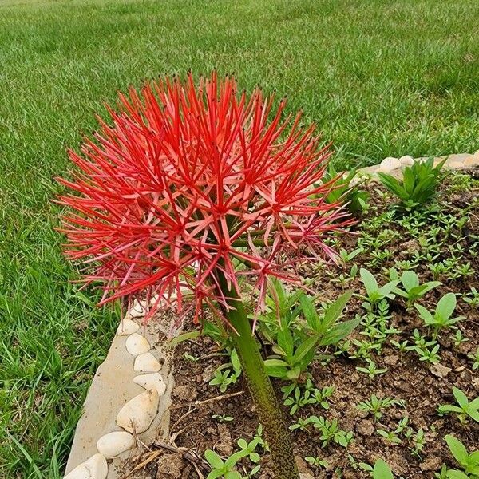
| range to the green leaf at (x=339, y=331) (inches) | 32.0 |
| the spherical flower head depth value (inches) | 23.7 |
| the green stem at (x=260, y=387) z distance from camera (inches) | 26.5 |
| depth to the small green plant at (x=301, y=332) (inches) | 32.4 |
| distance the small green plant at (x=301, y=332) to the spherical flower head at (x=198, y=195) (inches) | 10.5 |
